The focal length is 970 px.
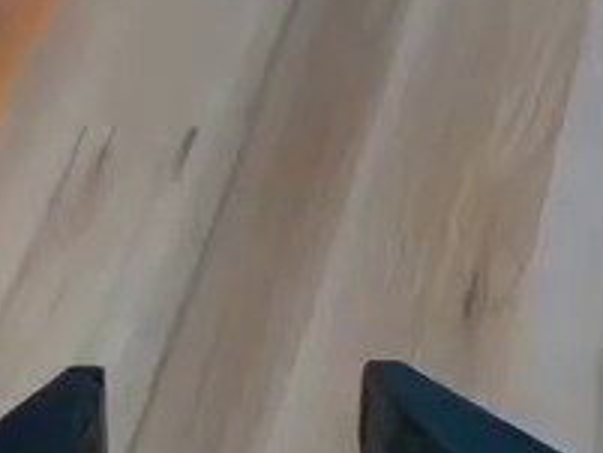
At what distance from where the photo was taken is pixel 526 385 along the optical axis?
198 mm

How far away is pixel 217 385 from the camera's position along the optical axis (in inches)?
8.66

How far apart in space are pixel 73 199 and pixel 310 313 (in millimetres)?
82

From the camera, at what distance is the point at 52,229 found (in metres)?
0.261

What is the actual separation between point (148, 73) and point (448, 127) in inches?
3.65

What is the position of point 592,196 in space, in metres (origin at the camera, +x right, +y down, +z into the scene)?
(0.059, -0.006, 0.215)

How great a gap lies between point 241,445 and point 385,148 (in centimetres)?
7.9

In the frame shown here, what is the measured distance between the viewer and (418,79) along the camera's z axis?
248mm

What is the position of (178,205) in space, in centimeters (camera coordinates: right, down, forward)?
(-3.3, -0.5, 25.1)

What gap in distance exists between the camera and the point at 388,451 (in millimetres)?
95

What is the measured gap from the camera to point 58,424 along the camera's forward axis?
86mm

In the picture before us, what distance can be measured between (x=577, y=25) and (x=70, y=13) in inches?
6.13

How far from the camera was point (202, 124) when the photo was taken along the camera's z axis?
0.264 meters

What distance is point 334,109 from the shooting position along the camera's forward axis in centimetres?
25.1

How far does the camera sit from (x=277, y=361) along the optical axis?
0.218 m

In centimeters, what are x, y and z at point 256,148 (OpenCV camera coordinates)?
(-1.3, -2.0, 25.3)

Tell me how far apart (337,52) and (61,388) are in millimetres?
179
